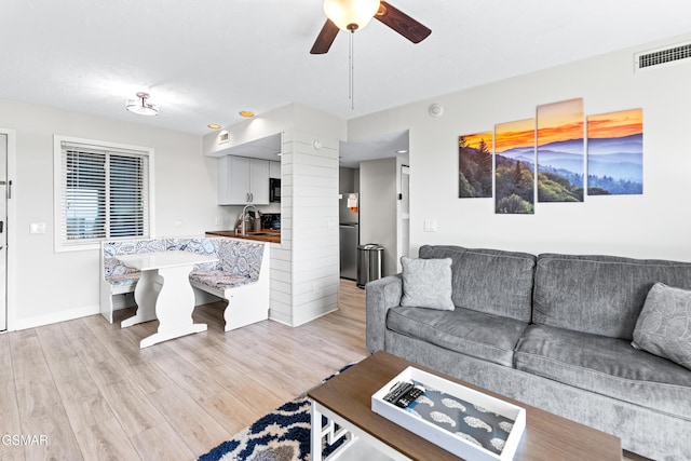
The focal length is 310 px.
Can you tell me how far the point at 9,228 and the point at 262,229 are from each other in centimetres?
294

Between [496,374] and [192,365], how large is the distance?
7.51 ft

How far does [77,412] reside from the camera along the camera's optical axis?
1958mm

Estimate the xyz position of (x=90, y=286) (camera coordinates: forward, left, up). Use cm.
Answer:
(385, 313, -69)

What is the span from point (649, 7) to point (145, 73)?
3.63 meters

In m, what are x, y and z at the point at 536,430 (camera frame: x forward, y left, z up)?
(1.17, -0.71, -0.74)

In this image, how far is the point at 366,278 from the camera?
5.17m

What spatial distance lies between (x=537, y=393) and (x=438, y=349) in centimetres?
61

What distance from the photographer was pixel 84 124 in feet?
12.4

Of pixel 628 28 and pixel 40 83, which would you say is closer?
pixel 628 28

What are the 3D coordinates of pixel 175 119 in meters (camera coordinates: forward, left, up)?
(3.98, 2.15, 1.41)

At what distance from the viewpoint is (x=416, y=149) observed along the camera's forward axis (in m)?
3.38

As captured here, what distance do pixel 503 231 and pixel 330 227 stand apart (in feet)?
6.37

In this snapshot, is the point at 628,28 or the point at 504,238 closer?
the point at 628,28

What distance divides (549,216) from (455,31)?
1646 millimetres

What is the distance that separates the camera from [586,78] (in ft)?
8.05

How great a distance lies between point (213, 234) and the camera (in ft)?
15.4

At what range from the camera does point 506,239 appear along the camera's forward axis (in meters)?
2.85

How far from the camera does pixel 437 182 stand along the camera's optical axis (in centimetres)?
324

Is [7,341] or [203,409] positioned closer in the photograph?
[203,409]

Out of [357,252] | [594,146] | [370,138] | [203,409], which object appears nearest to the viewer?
[203,409]

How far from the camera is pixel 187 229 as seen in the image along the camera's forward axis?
4.67 metres

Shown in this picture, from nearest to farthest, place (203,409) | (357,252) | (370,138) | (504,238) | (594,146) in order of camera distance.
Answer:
1. (203,409)
2. (594,146)
3. (504,238)
4. (370,138)
5. (357,252)
